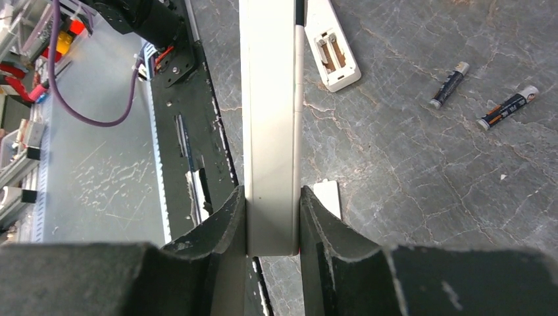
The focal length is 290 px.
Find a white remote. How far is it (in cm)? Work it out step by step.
Pixel: (333, 64)
Endpoints: (311, 50), (344, 36)
Span in pixels = sqrt((344 - 311)^2 + (50 - 36)^2) = 36 px
Physical span ≈ 3.5 cm
Depth = focal length * physical span / span in pixels = 290 * 3.5 / 36 = 28.2 cm
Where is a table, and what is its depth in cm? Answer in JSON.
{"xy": [408, 171], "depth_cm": 24.1}
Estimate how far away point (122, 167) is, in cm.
46.4
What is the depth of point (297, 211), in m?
0.127
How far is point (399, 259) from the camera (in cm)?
3.3
